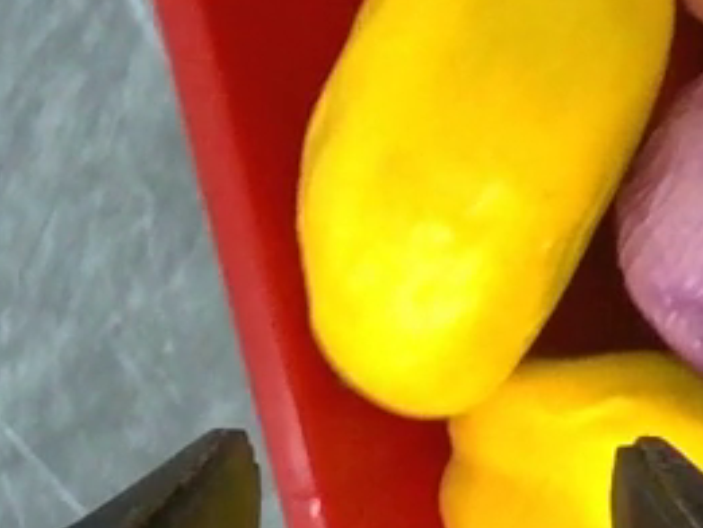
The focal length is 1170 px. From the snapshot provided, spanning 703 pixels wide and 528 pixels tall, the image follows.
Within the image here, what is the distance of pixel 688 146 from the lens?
20.6 cm

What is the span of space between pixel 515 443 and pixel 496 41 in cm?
8.5

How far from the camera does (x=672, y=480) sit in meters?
0.117

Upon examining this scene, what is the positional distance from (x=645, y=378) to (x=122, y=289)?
0.213 metres

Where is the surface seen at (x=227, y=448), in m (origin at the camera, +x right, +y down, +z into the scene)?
(-0.014, 0.022, 0.140)

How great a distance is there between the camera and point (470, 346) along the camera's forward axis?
0.229 m

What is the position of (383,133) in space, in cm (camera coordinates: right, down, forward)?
(0.7, -2.4, 21.8)

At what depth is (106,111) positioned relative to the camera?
38.0cm

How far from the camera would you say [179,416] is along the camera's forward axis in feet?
1.258

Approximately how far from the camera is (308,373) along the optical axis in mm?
251

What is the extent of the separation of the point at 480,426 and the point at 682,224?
0.071 metres

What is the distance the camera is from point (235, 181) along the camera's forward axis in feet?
0.817

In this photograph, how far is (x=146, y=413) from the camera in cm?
39.2

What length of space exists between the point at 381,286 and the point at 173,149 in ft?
0.517

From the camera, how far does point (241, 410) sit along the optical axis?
14.47 inches

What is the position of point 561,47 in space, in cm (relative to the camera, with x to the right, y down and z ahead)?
(3.7, -3.7, 20.2)
